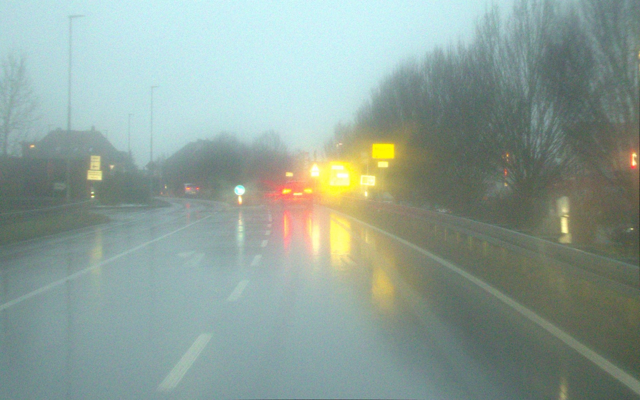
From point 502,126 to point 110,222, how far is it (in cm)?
4307

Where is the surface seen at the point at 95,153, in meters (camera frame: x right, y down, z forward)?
(-13.90, -2.61, 71.25)

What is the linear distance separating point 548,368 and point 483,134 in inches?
766

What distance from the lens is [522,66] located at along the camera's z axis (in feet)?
105

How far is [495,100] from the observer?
3256 centimetres

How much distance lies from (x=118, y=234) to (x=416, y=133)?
29.3 meters

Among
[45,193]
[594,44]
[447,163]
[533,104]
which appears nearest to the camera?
[594,44]

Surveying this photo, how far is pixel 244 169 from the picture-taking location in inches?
2737

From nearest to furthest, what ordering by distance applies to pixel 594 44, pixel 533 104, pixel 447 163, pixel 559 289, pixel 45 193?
pixel 559 289 < pixel 594 44 < pixel 533 104 < pixel 447 163 < pixel 45 193

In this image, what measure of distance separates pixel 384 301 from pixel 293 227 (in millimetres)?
18189

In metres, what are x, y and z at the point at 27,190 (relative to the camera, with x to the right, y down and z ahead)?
(-17.05, -0.31, 66.96)

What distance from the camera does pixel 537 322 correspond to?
12439mm

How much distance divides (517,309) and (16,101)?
118 feet

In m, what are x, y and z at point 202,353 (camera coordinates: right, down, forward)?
(-1.00, 1.36, 9.91)

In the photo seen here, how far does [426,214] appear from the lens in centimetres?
4821

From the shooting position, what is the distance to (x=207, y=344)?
10485 mm

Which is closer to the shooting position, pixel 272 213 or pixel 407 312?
pixel 407 312

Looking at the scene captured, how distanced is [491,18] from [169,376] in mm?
26152

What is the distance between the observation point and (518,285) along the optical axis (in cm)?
1589

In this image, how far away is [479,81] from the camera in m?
33.4

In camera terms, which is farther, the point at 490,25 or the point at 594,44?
the point at 490,25

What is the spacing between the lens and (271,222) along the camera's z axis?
6965 cm

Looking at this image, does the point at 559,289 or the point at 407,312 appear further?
the point at 407,312
